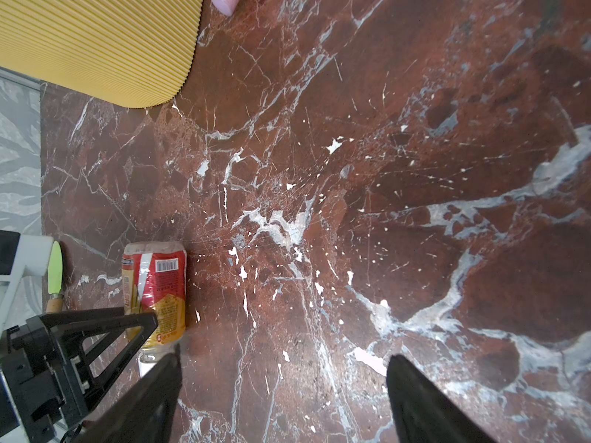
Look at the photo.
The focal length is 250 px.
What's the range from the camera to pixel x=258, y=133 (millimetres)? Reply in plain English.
Looking through the camera, pixel x=258, y=133 is about 246 millimetres away.
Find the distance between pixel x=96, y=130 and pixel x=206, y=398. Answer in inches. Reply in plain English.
Measured in 3D, the distance from pixel x=96, y=130 to pixel x=206, y=398 is 17.5 inches.
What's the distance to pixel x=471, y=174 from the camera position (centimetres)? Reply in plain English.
From the viewpoint of this photo, pixel x=471, y=174 is 16.5 centimetres away.
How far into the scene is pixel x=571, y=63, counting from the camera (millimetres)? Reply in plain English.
From the lens, pixel x=571, y=63 is about 146 millimetres away.
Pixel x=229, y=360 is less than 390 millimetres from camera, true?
Yep.
